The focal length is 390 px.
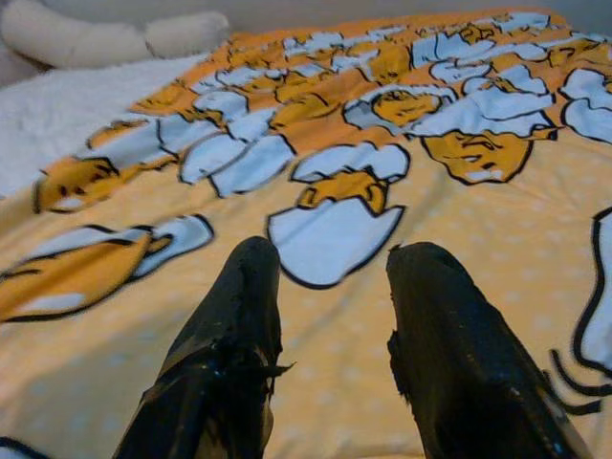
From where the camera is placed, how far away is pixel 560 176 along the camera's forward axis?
1.217 feet

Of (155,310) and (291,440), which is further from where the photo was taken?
(155,310)

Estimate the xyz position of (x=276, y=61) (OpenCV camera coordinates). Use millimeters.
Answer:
(-66, -402, 941)

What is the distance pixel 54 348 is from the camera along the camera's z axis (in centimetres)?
28.8

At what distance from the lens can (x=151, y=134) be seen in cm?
57.8

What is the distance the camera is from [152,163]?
0.53 metres

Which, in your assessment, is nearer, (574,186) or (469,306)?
(469,306)

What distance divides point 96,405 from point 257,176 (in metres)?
0.28

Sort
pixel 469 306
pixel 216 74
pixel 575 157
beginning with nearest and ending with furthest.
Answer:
pixel 469 306 → pixel 575 157 → pixel 216 74

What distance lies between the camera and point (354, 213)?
1.212 feet

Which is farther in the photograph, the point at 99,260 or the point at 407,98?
the point at 407,98

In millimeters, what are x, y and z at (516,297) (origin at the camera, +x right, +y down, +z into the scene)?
(144, 47, 264)

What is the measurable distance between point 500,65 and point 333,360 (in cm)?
65.0

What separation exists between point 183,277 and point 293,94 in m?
0.49

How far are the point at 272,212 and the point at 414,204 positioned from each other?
0.14 meters

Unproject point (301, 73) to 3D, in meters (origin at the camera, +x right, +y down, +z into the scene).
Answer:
(-0.005, -0.325, 0.817)

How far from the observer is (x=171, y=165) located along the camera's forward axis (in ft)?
1.69

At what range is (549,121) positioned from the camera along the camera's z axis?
1.533ft

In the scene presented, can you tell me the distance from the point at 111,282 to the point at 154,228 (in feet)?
0.24

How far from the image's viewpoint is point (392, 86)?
663 millimetres

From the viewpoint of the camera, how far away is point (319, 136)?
1.743ft

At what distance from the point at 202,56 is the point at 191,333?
4.086ft

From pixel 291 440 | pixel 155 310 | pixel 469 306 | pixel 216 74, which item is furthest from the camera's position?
pixel 216 74
